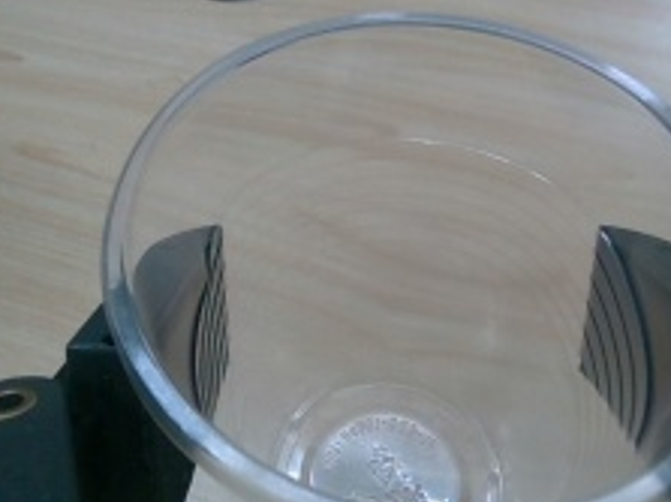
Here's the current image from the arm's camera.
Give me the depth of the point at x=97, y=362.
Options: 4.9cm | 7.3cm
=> 7.3cm
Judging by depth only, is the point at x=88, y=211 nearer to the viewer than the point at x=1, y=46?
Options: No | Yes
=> Yes
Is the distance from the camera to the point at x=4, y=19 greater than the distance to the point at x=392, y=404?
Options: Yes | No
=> Yes
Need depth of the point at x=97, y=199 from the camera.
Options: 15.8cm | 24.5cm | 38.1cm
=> 24.5cm
